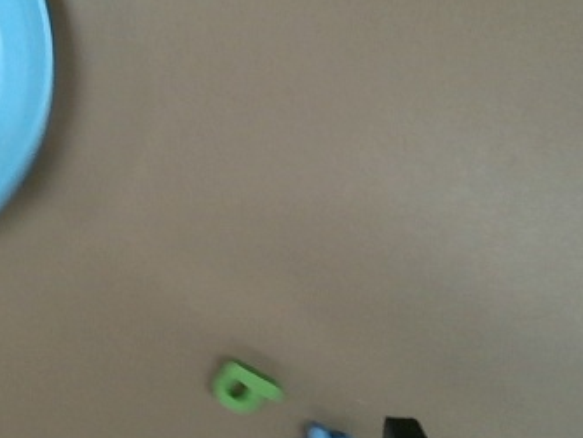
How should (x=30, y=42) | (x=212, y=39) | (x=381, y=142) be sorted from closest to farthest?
(x=30, y=42) < (x=212, y=39) < (x=381, y=142)

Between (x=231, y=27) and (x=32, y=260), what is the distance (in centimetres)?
15.9

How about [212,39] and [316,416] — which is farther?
[316,416]

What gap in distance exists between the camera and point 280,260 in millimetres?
363

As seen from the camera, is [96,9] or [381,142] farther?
[381,142]

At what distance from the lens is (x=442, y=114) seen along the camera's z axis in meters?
0.361

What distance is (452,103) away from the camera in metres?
0.361

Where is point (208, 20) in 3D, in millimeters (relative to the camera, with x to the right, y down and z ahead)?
(-42, -100, 336)

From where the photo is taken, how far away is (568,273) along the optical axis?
38.7 centimetres

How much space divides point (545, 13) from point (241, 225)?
19.2 centimetres

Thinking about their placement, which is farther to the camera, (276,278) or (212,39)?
(276,278)

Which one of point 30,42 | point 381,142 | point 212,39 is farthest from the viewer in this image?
point 381,142

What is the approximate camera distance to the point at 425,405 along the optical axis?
0.389 metres

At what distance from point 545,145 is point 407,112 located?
77 mm

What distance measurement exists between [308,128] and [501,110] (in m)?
0.103

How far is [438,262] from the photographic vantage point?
37.5 cm

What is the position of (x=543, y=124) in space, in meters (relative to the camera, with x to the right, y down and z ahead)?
(0.132, -0.050, 0.370)

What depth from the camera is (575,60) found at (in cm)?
36.6

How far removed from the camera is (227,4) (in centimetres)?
33.6

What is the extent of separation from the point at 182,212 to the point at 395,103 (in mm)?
124

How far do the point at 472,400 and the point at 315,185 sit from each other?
15.2 centimetres

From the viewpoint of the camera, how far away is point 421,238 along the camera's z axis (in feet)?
1.219

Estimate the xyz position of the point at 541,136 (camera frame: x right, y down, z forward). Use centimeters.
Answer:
(13.2, -4.4, 37.1)
